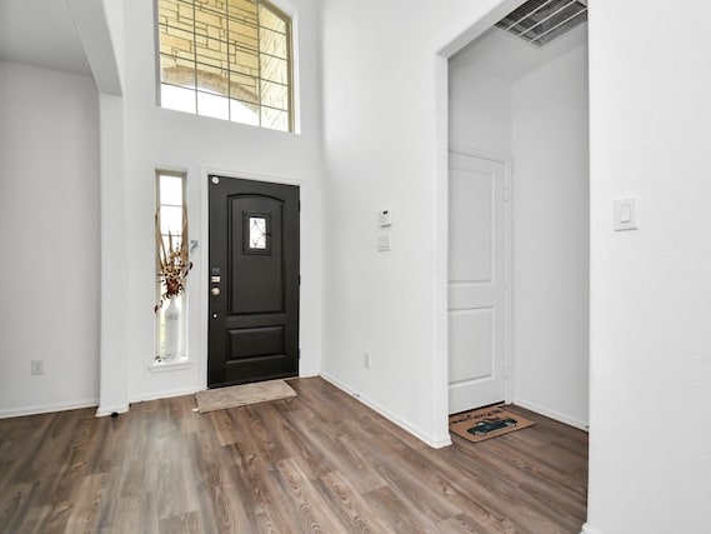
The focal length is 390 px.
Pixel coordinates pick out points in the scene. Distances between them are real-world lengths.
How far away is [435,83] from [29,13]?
8.28 feet

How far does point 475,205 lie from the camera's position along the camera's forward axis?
10.0 feet

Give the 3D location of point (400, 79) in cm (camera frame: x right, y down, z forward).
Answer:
(32, -133, 274)

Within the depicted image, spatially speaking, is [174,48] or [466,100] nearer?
[466,100]

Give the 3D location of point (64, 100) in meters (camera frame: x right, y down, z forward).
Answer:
(-2.34, -1.34, 3.07)

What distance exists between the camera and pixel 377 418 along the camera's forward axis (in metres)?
2.86

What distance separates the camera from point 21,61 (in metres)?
2.91

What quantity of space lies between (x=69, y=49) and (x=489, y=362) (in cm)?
392

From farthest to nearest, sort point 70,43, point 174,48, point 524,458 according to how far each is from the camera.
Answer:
point 174,48, point 70,43, point 524,458

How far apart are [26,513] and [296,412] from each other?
5.31 ft

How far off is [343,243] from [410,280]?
3.68 feet

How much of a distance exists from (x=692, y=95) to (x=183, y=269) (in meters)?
3.42

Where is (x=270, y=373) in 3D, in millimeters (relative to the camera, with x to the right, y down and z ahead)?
(-830, 1037, 3754)

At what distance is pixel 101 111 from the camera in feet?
9.70

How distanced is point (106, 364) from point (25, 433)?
61 centimetres

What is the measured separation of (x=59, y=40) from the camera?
263 cm

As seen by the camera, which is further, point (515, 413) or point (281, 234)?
point (281, 234)

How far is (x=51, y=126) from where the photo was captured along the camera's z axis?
3037 mm

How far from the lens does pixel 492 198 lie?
3.15m

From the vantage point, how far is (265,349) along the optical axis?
3.74 metres

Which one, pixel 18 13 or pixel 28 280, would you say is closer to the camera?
pixel 18 13

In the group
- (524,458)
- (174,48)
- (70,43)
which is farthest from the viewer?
(174,48)

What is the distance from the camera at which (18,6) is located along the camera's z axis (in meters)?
2.27
